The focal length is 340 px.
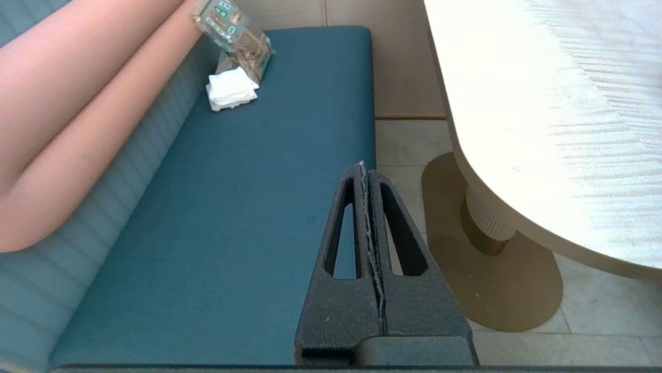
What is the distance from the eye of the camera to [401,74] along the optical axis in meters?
1.45

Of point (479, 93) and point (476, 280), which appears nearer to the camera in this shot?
point (479, 93)

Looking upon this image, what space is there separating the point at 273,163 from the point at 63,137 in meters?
0.39

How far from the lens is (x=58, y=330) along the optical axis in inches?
21.72

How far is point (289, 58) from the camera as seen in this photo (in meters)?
1.12

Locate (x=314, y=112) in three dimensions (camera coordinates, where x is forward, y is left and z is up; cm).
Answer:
(90.3, 4.6, 21.1)

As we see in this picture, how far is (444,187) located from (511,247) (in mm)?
321

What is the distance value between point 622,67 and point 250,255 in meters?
0.64

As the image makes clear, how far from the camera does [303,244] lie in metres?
0.63

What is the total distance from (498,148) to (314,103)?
2.146 feet

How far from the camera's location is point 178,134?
0.88 m

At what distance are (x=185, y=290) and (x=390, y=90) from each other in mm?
1237

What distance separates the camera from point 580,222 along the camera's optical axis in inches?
11.28

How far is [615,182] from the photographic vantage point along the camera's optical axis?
31.5 centimetres

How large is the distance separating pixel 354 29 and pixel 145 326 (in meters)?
1.14

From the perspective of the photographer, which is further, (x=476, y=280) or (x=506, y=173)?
(x=476, y=280)

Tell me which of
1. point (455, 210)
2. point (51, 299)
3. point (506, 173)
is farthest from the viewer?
point (455, 210)

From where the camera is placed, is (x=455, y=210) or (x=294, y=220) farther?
(x=455, y=210)

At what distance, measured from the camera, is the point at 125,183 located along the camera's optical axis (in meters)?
0.69

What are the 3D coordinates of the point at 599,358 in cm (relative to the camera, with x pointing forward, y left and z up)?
(91.1, -73.5, -46.0)

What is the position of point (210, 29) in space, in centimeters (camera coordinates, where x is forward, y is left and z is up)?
(89.2, 32.3, 43.2)

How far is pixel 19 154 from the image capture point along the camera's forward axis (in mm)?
450

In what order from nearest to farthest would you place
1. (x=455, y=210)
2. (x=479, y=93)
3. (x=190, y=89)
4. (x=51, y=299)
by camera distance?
(x=479, y=93) < (x=51, y=299) < (x=190, y=89) < (x=455, y=210)
